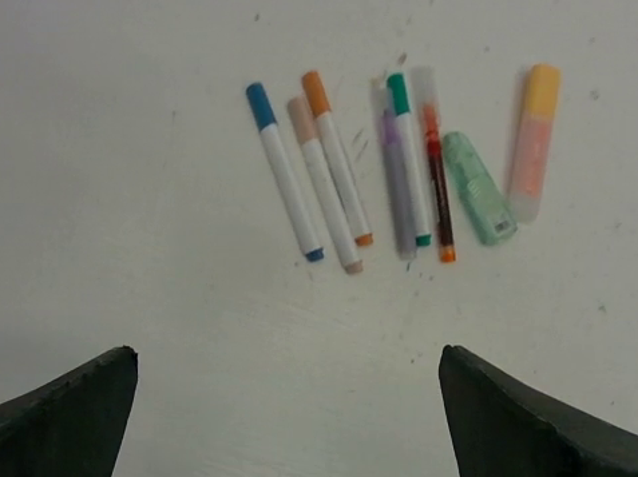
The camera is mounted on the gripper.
Query: What is the depth value of the point at (x=496, y=445)? Round it. Tell me briefly.
Result: Roughly 0.10 meters.
Query: which of the point at (x=60, y=452) and the point at (x=395, y=326) does the camera see from farther away
Tell me briefly.
Result: The point at (x=395, y=326) is the farther one.
Query: What distance separates the point at (x=372, y=462) from the camera? Round it. Tell me briefly.
Result: 0.33 meters from the camera.
Query: I want to know how far the point at (x=555, y=307) is from the camera. Round it. Tell me briefly.
Result: About 0.38 meters from the camera.
Query: What's the distance from my viewpoint to the point at (x=58, y=412)? Round it. Tell me briefly.
Result: I'd say 0.10 meters.
Query: please estimate depth for the point at (x=395, y=249)
Round it. Tell me briefly.
Result: Looks like 0.36 meters.
Query: Find the distance between the point at (x=395, y=249) and the point at (x=395, y=326). Round it. Tell me briefly.
Result: It's about 0.05 meters.
Query: How distant is the point at (x=372, y=462) from the point at (x=555, y=307)? Round it. Tell me briefly.
Result: approx 0.18 meters
